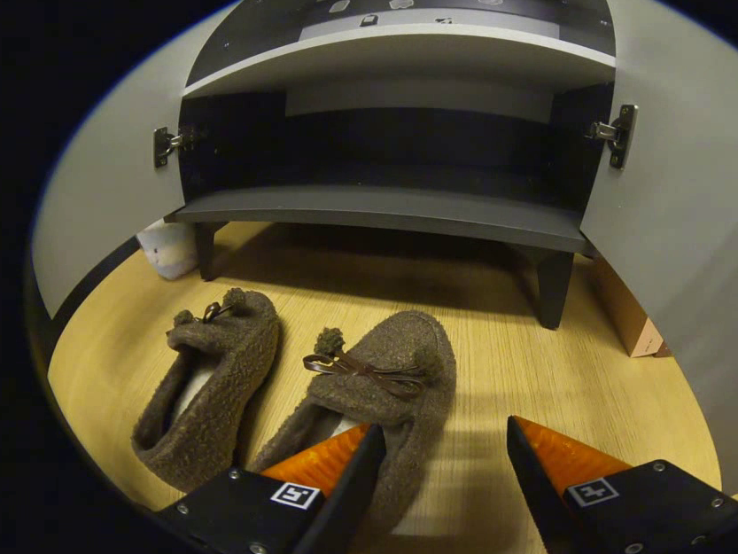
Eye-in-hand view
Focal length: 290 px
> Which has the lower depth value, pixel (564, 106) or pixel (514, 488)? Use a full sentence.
Of pixel (564, 106) and pixel (514, 488), the lower depth value goes to pixel (514, 488).
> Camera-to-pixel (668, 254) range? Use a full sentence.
In this image, the depth of pixel (668, 254) is roughly 82 mm.
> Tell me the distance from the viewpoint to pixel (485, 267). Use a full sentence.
From the lens, pixel (485, 267) is about 364 mm away.
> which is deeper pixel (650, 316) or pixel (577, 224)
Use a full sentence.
Checking pixel (650, 316) against pixel (577, 224), the farther from the camera turns out to be pixel (577, 224).
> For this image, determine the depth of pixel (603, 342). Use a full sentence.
In camera coordinates, pixel (603, 342) has a depth of 219 mm.
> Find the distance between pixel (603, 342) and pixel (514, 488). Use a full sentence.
The straight-line distance between pixel (603, 342) and pixel (514, 488) is 208 mm.
